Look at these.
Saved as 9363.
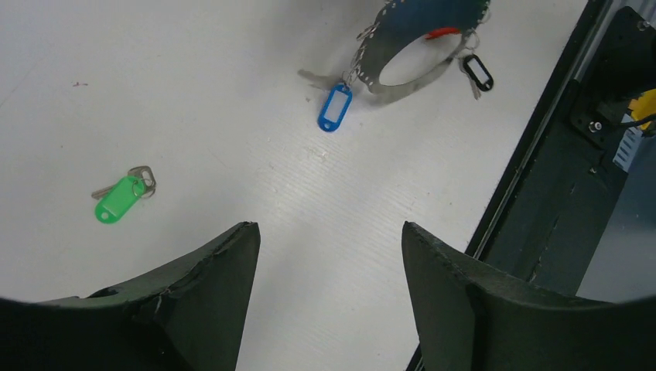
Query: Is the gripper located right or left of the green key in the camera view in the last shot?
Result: right
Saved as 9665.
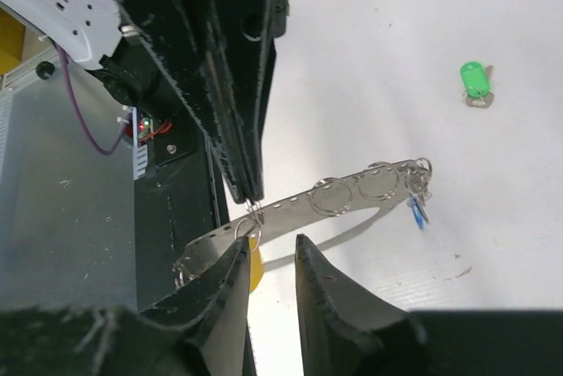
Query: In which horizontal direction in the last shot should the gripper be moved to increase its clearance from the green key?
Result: left
